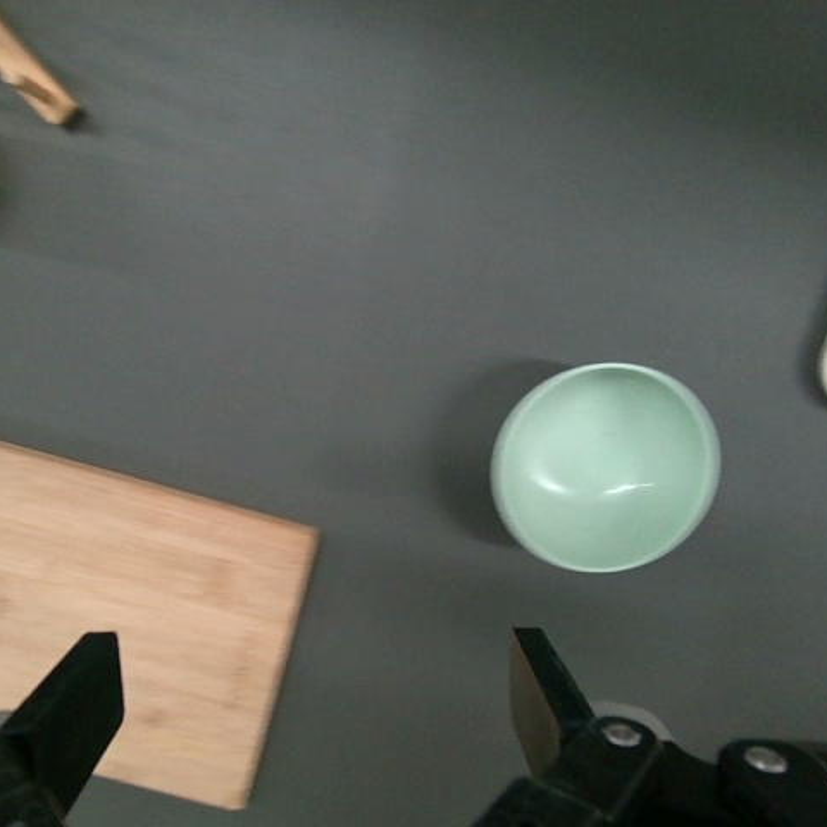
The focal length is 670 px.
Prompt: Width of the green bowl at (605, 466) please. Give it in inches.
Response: About 5.5 in.

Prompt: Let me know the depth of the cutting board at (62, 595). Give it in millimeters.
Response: 489 mm.

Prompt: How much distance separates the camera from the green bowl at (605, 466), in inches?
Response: 18.1 in.

